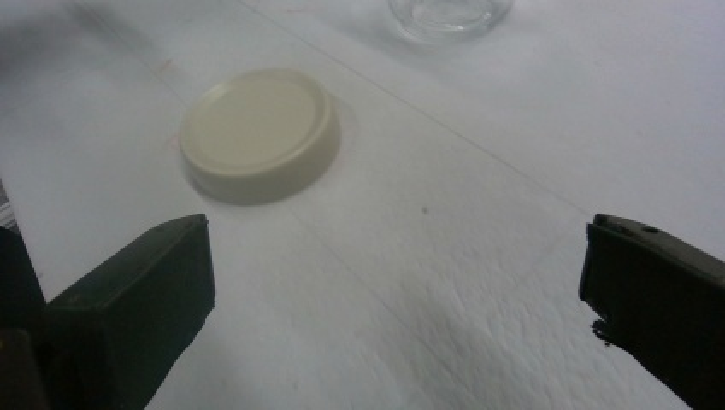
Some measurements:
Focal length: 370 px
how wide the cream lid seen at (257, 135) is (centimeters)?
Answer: I'd say 8.3 centimeters.
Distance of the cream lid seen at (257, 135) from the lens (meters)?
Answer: It's about 0.190 meters away.
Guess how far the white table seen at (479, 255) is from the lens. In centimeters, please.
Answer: That's 16.1 centimeters.
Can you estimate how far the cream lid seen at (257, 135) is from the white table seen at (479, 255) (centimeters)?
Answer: Roughly 12.3 centimeters.
